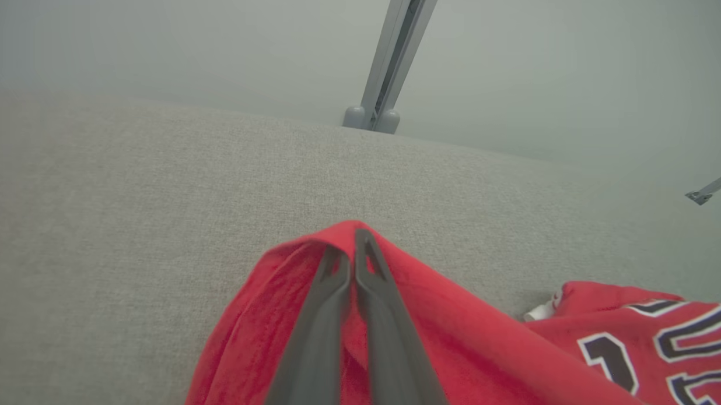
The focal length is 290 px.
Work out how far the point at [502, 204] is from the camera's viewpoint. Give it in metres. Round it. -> Estimated at 0.27 m.
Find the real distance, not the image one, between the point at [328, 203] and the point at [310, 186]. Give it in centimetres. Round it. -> It's about 2 cm.
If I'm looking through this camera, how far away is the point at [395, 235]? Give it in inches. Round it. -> Estimated at 8 in.
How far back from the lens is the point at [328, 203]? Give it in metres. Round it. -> 0.22 m, roughly.
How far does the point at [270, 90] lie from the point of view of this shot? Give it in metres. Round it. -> Estimated at 0.52 m.
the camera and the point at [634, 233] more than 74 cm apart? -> No.
